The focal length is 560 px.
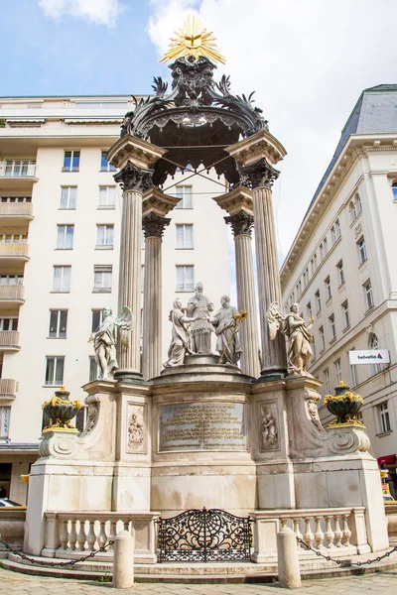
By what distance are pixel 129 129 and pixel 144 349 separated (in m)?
7.68

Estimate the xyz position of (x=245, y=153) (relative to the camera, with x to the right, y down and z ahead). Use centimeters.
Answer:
(160, -489, 1903)

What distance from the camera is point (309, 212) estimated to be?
51906mm

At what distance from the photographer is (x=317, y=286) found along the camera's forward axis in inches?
2062

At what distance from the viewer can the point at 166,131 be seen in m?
22.7

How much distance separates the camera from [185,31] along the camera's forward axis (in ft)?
73.5

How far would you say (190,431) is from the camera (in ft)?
49.5

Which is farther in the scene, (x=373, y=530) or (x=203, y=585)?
(x=373, y=530)

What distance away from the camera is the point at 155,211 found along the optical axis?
2214 centimetres

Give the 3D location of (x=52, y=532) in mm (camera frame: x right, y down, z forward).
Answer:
(-3026, 4852, 11617)

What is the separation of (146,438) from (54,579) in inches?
223

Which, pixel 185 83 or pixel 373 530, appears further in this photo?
pixel 185 83

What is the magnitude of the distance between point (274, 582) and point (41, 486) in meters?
6.00

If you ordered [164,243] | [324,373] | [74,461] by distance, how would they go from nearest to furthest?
[74,461] → [164,243] → [324,373]

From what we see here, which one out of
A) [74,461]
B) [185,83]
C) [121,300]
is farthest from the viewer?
[185,83]

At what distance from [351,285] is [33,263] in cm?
2353

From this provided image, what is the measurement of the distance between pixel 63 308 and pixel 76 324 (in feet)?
5.54

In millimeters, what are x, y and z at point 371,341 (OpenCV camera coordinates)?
(11644, 2969, 37781)

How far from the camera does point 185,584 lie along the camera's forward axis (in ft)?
30.8

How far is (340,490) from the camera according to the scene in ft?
42.9

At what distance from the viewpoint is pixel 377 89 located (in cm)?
4509

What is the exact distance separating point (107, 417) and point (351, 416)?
20.9 feet

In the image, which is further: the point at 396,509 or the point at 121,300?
the point at 121,300
